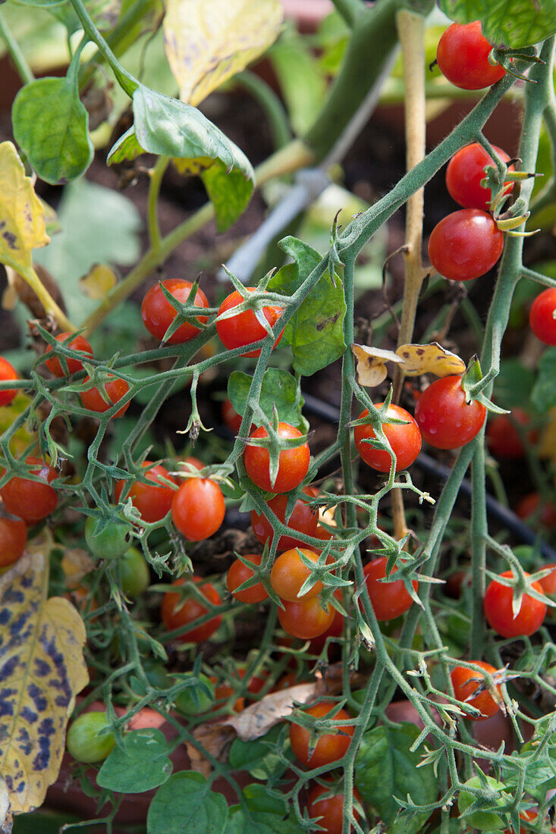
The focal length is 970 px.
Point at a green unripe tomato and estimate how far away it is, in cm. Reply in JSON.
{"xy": [482, 816], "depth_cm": 33.3}
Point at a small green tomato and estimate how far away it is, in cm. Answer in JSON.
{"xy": [89, 738], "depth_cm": 39.0}
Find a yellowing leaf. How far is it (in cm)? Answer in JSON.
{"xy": [429, 360], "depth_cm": 34.9}
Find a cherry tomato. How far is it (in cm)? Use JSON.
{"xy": [448, 415], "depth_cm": 34.5}
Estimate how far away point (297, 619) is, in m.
0.353
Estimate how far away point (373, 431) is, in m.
0.322
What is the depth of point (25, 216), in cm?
41.4
